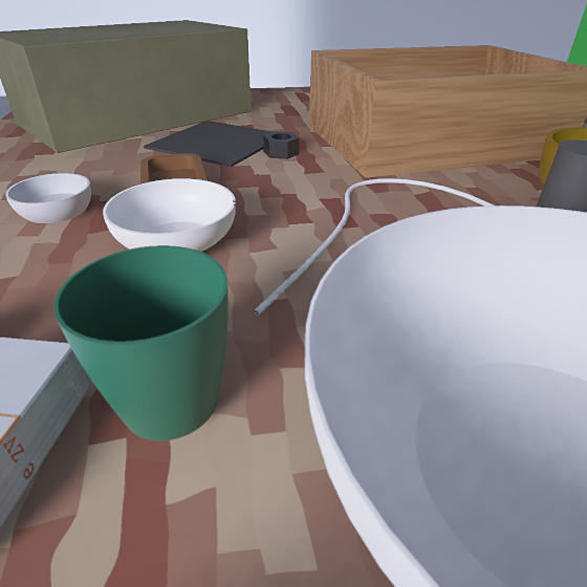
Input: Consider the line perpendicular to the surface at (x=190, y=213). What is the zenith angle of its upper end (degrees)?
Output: 39 deg
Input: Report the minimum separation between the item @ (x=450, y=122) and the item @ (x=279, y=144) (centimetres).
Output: 4.1 cm
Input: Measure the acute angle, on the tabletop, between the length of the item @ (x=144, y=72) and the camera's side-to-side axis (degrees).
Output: 43 deg
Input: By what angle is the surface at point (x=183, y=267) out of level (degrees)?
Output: 85 deg
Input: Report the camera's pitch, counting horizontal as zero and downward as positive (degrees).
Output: 37 deg
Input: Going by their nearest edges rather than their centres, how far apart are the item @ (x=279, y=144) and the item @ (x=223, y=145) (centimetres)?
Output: 0.5 cm
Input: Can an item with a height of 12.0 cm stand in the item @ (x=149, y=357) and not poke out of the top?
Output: no
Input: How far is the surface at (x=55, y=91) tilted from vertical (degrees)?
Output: 0 deg
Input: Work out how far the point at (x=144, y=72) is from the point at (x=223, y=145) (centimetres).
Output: 11.6 cm
